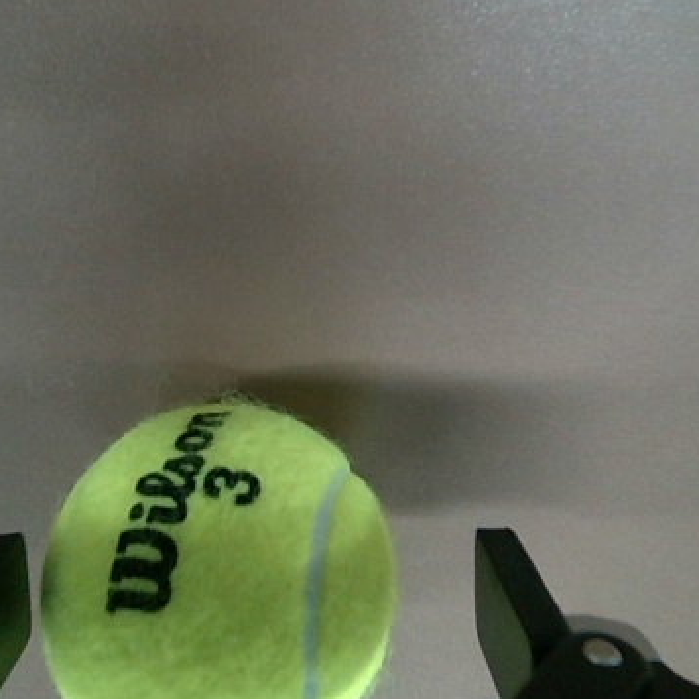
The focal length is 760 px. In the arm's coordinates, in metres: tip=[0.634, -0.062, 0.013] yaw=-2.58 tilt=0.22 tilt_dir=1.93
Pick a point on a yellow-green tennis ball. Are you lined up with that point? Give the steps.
Yellow-green tennis ball: at (221, 577)
Where the gripper would land: (251, 544)
Offset right in the picture ≈ -0.001 m
Offset up in the picture ≈ 0.022 m (measured parallel to the ground, though from here the point appears below the landing spot)
Picture right, in the arm's axes = (cos(yaw), sin(yaw)) = (cos(-2.58), sin(-2.58)) = (-0.846, -0.533)
Picture up, in the arm's axes = (-sin(yaw), cos(yaw)) = (0.533, -0.846)
Move = offset right × picture right + offset up × picture up = -0.001 × (-0.846, -0.533) + 0.022 × (0.533, -0.846) = (0.013, -0.018) m
Goal = tip + move = (0.634, -0.062) + (0.013, -0.018) = (0.647, -0.080) m
Distance to move = √(0.013² + (-0.018)²) = 0.022 m
Lined up (within 0.02 m)? 0.022 ≥ 0.02, so no
